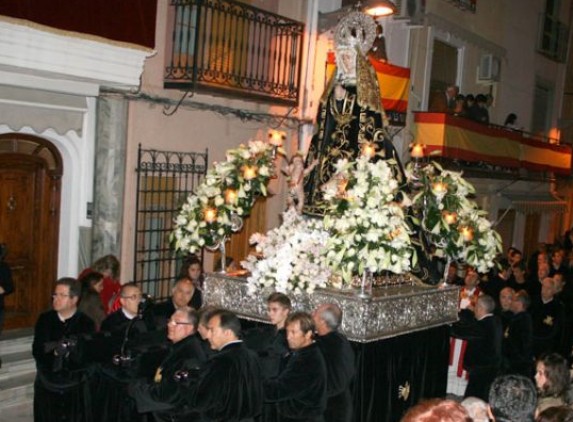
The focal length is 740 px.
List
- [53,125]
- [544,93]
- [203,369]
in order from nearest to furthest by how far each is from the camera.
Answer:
1. [203,369]
2. [53,125]
3. [544,93]

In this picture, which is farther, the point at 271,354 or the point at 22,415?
the point at 22,415

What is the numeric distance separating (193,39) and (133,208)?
287 cm

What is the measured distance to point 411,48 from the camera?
1647 centimetres

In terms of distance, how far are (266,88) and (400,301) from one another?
6.34 metres

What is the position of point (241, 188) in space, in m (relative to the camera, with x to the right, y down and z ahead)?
(-0.46, -0.23, 7.51)

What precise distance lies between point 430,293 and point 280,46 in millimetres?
6548

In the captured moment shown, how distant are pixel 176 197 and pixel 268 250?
4720mm

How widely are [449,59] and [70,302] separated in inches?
554

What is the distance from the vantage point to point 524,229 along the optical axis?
22.9 metres

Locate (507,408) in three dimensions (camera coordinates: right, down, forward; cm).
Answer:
(123, 110, 407)

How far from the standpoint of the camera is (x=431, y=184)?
24.7 feet

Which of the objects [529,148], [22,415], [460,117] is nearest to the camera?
[22,415]

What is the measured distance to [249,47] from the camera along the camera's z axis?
503 inches

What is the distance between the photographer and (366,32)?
767 cm

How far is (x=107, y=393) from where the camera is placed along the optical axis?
655cm

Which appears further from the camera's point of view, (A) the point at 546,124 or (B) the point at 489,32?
(A) the point at 546,124

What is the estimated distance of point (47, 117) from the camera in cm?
950

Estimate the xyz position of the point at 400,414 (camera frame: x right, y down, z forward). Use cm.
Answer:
(118, 209, 755)

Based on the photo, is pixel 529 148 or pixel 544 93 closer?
pixel 529 148

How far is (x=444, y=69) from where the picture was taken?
18132 mm

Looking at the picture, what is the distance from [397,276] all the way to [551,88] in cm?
1874

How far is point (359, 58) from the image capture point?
7637 millimetres
